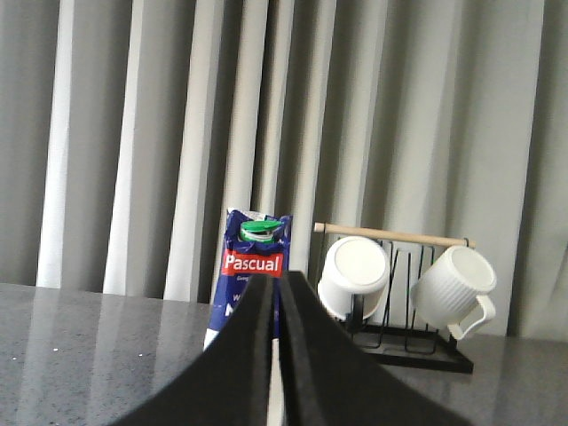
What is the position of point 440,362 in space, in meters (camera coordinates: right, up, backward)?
(0.220, -0.238, -0.617)

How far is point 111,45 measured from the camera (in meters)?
0.776

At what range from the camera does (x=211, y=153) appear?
30.75 inches

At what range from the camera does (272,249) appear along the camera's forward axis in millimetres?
359

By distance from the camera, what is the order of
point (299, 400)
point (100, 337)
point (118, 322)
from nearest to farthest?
point (299, 400) → point (100, 337) → point (118, 322)

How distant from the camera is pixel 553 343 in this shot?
79.1 centimetres

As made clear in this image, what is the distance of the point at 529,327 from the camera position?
0.814 m

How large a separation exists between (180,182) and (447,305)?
47.5 centimetres

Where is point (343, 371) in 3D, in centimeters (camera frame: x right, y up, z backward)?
(0.9, -2.8, -6.9)

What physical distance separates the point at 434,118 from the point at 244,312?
0.704 metres

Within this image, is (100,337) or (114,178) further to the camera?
(114,178)

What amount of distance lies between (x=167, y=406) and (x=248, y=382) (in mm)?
12

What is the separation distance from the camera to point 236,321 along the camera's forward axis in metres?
0.088

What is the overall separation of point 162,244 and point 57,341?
0.271m

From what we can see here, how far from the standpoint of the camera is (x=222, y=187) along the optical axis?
799mm

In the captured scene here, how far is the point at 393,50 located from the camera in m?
0.760

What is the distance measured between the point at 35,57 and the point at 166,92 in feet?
0.768

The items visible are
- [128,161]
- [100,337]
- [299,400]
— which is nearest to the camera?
[299,400]

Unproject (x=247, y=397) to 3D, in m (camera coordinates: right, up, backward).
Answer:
(-0.005, -0.030, -0.064)

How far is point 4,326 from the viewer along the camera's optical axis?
57.5 centimetres

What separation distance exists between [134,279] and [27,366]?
29.8 cm

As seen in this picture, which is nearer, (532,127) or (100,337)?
(100,337)

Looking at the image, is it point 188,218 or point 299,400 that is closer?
point 299,400
